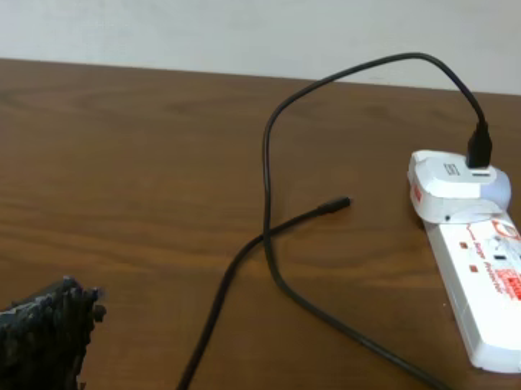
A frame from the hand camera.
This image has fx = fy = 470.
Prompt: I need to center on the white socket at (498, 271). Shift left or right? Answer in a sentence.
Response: That's right.

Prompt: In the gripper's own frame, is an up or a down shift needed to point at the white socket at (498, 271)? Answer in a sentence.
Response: In gripper coordinates, pointing straight at the white socket at (498, 271) requires the gripper to move down.

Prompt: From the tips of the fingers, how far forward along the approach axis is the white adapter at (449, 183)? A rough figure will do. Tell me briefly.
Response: 0.23 metres forward.

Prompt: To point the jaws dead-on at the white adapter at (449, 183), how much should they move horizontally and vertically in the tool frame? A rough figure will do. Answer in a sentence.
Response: The gripper should go 0.10 metres to the right and 0.09 metres down.

